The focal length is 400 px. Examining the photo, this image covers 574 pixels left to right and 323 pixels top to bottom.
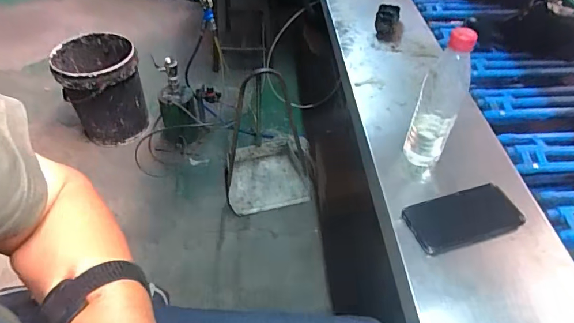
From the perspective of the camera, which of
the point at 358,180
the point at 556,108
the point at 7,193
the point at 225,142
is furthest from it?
the point at 225,142

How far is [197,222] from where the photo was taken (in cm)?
159.7

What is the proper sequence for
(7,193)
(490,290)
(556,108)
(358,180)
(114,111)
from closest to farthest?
(7,193) → (490,290) → (556,108) → (358,180) → (114,111)

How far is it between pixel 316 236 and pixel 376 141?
81.6 cm

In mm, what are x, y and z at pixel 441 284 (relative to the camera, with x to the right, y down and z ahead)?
(204, 162, 528)

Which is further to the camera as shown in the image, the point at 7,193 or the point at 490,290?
the point at 490,290

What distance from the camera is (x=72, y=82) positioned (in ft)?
5.392

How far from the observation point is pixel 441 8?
123.0 cm

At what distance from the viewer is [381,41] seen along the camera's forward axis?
1.003 m

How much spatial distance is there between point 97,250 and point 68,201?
53 mm

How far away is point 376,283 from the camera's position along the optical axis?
130.4cm

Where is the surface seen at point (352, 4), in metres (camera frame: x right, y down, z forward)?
(0.216, -0.519, 1.319)

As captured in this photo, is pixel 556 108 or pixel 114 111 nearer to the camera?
pixel 556 108

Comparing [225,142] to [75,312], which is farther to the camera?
[225,142]

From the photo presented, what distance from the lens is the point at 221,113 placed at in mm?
2014

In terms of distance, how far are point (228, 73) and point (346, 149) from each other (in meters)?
0.950

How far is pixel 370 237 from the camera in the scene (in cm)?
136.6

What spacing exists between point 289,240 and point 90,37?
134.9cm

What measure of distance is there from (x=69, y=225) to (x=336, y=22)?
0.911 metres

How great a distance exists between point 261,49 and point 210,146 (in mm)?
748

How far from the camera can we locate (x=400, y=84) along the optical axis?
85.5cm

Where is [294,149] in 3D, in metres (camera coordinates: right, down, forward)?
(0.036, -0.055, 1.847)

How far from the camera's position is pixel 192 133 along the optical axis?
78.78 inches
